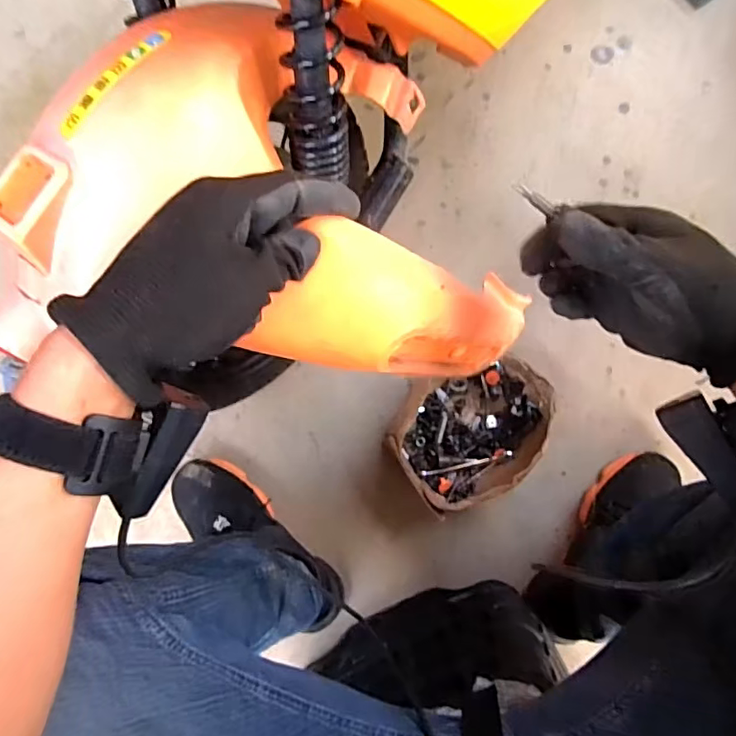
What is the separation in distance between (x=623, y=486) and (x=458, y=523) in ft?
0.698

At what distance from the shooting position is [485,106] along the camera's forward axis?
0.820 metres

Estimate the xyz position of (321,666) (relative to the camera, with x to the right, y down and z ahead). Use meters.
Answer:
(-0.058, 0.370, 0.650)

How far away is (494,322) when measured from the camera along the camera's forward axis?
1.392ft

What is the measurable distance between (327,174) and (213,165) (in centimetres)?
10.2

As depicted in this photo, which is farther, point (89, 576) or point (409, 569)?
point (409, 569)

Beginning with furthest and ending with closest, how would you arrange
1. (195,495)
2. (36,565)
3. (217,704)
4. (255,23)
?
(195,495) > (255,23) > (217,704) > (36,565)

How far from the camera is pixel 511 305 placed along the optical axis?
1.448 feet

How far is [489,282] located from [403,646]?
0.437m

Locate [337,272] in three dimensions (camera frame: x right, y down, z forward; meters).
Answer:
(-0.018, -0.056, 0.313)

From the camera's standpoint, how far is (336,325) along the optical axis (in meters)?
0.324

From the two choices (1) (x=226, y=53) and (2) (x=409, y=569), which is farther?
(2) (x=409, y=569)

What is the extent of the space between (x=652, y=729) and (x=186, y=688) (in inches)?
12.20

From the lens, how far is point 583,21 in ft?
2.773

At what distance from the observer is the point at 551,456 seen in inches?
28.51

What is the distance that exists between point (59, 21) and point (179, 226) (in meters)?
0.899

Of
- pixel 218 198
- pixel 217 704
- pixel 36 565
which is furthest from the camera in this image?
pixel 217 704

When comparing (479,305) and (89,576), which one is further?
(479,305)

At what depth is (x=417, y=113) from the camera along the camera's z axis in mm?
518

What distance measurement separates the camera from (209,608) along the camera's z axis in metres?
0.436

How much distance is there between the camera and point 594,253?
0.991 feet

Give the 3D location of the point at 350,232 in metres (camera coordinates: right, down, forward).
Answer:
(-0.010, -0.079, 0.313)

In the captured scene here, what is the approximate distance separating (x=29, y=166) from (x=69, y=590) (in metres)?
0.294
